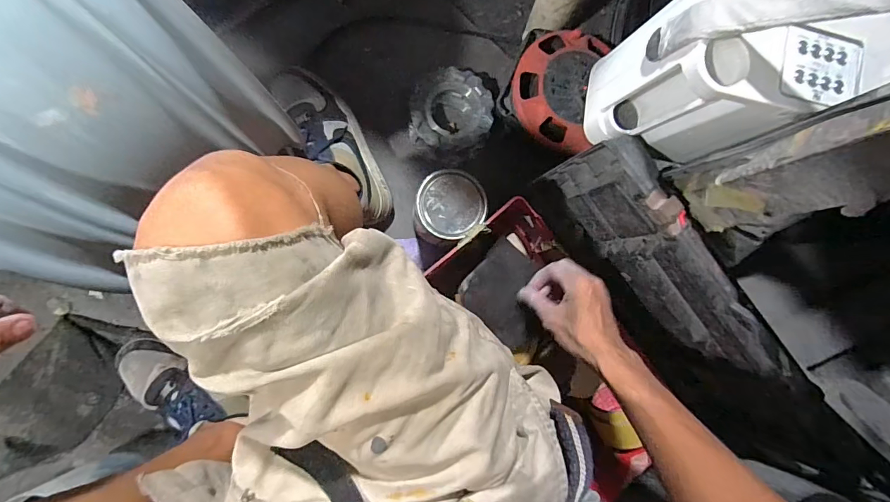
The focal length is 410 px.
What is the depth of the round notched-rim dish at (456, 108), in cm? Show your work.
Edges: (409, 107), (494, 107)
Real size ≈ 14.5 cm
Size in the image = 494 - 409 = 85 px
Depth = focal length · real size / size in the image = 410 · 14.5 / 85 = 69.9 cm
